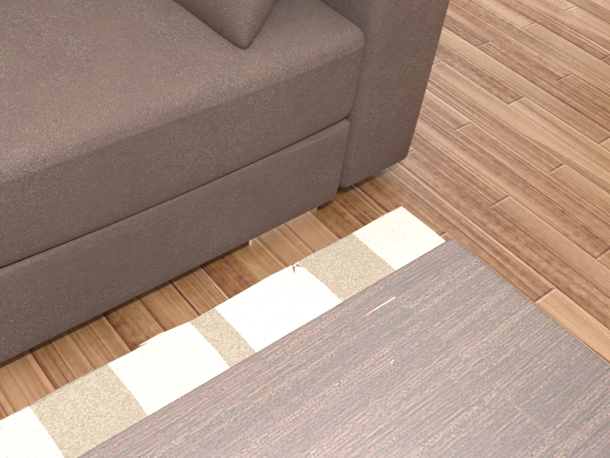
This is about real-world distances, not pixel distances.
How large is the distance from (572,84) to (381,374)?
6.33 feet

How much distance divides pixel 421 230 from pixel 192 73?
82 centimetres

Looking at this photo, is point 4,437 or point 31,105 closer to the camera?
point 31,105

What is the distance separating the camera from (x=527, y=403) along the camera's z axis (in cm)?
106

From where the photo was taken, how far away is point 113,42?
152cm

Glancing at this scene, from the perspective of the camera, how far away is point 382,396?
3.40 ft

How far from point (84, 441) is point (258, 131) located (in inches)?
27.3

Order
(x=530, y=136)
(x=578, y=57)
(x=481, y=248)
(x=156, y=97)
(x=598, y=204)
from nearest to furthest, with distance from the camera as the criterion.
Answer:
1. (x=156, y=97)
2. (x=481, y=248)
3. (x=598, y=204)
4. (x=530, y=136)
5. (x=578, y=57)

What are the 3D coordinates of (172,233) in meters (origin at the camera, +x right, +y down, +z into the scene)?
(-0.28, 0.01, 1.69)

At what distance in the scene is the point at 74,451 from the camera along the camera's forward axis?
1.53 m

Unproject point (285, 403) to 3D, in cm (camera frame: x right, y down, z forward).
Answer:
(-2, 22, 101)

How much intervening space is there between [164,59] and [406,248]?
0.82m

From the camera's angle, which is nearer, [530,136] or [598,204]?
[598,204]

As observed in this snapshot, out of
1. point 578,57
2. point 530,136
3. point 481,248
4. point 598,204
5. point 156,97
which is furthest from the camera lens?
point 578,57

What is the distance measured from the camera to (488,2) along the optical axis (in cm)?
303

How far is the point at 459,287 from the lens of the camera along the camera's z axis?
1187 millimetres

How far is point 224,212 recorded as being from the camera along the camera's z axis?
1.76 m

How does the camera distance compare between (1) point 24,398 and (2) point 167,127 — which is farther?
(1) point 24,398

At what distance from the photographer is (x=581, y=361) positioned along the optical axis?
1116 mm

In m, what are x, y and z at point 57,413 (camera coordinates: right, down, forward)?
(-0.48, 0.36, 1.58)

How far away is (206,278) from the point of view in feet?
6.17

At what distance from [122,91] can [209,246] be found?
0.48m

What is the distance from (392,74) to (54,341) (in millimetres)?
962
